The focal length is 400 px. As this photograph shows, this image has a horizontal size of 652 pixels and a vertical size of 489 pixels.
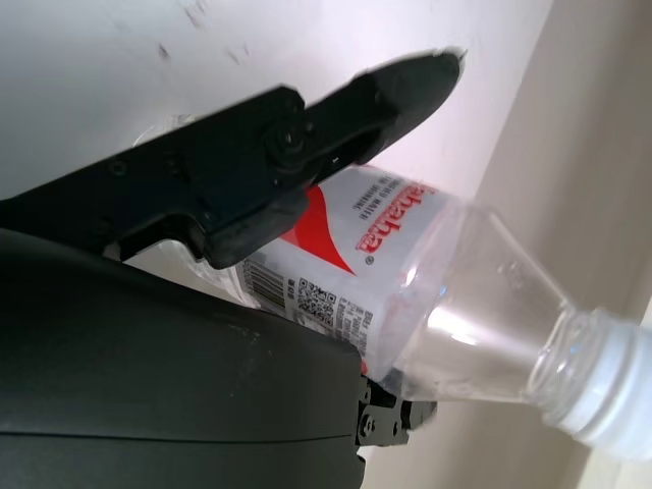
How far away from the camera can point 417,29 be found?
29.9 centimetres

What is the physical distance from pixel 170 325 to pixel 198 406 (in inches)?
0.55

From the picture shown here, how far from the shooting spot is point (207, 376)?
6.3 cm

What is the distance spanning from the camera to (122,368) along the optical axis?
0.173 ft

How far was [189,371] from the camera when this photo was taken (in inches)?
2.38

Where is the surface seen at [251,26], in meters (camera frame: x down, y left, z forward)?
(-0.102, 0.039, 0.185)

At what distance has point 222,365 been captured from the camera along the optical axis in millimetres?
65

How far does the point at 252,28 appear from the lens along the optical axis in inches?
7.33

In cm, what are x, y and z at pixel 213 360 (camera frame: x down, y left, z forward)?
(1.8, 1.9, 6.4)

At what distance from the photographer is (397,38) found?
0.283m

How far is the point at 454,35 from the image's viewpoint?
34.9 centimetres
